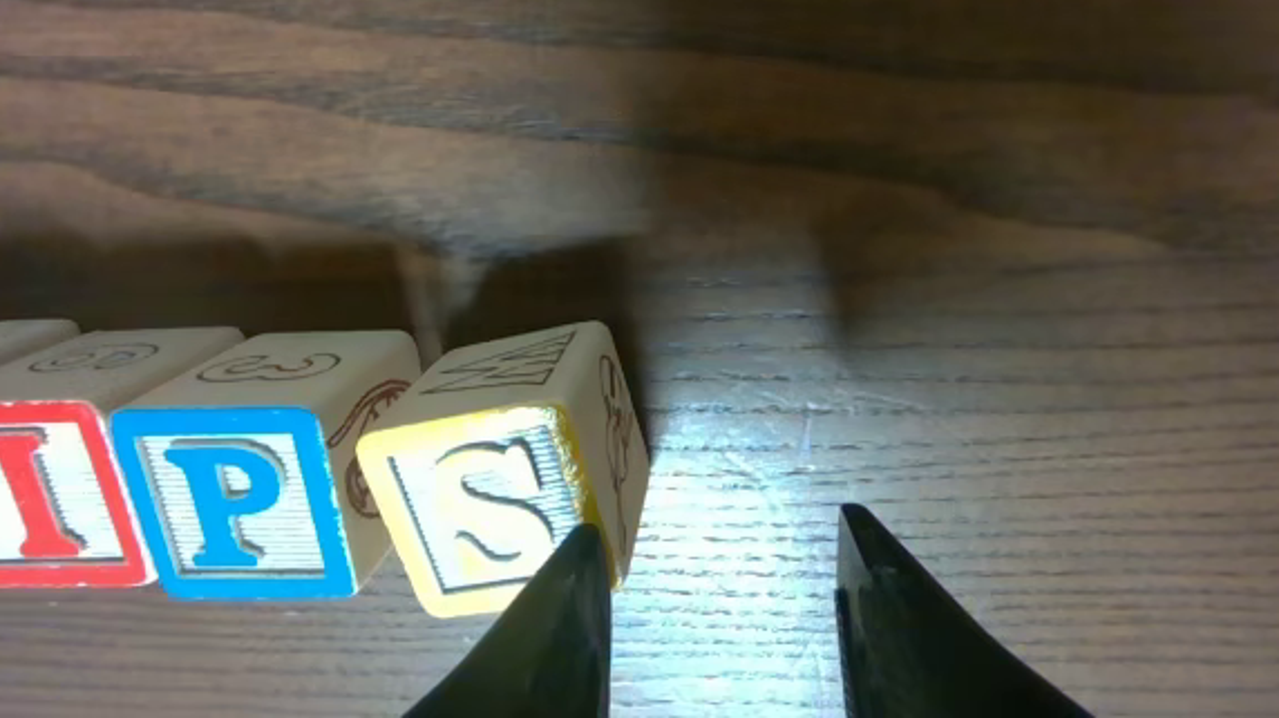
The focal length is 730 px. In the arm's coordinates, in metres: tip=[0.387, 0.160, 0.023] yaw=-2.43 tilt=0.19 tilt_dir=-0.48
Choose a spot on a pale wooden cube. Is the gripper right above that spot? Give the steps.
Pale wooden cube: pixel (65, 537)
Spot straight below the gripper: (710, 469)
Offset right in the picture ≈ -0.089 m
Offset up in the picture ≈ 0.000 m
Picture right, in the arm's axes = (cos(yaw), sin(yaw)) = (cos(-2.43), sin(-2.43)) = (-0.757, -0.653)
Picture up, in the arm's axes = (-sin(yaw), cos(yaw)) = (0.653, -0.757)
Move = offset right × picture right + offset up × picture up = -0.089 × (-0.757, -0.653) + 0.000 × (0.653, -0.757) = (0.067, 0.058) m
Goal = tip + move = (0.387, 0.160) + (0.067, 0.058) = (0.454, 0.218) m
Length of the move = √(0.067² + 0.058²) = 0.089 m
Lined up (within 0.02 m)? 0.089 ≥ 0.02, so no
